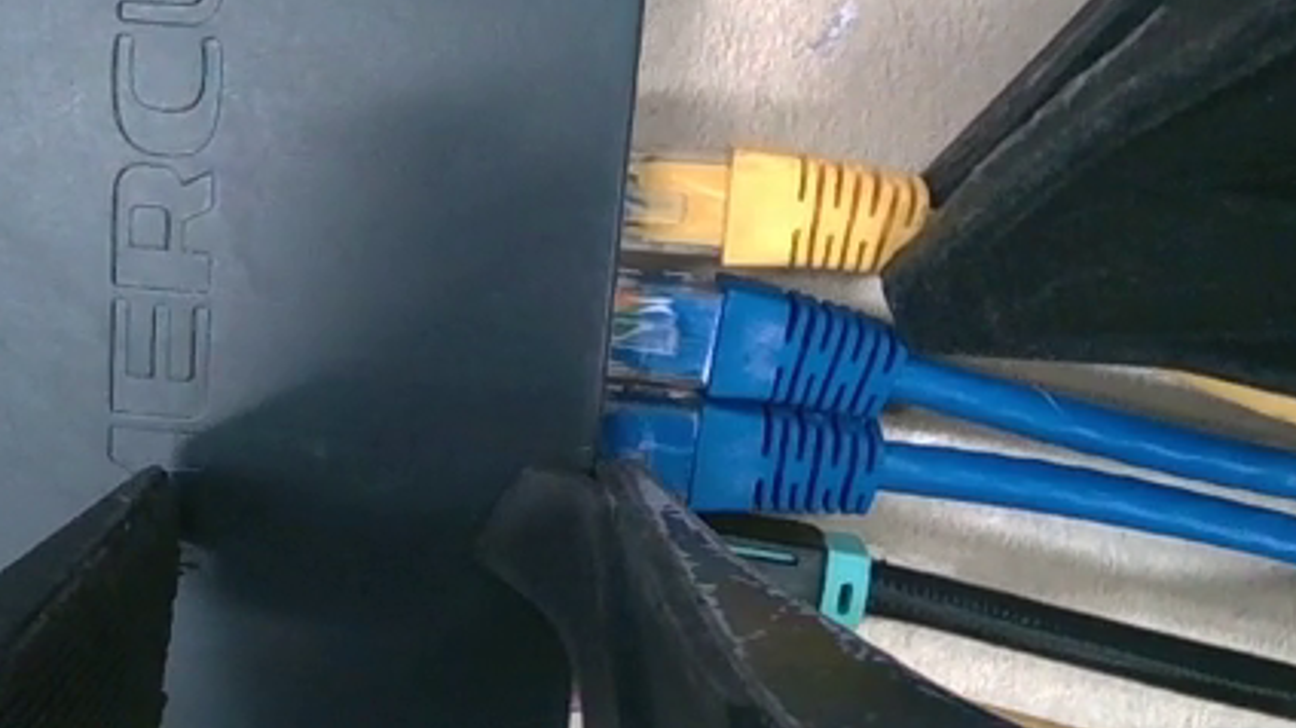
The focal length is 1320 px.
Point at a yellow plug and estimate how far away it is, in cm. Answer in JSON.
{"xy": [762, 209], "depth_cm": 14.6}
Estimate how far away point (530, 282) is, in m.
0.14
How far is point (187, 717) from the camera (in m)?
0.15
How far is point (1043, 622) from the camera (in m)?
0.16
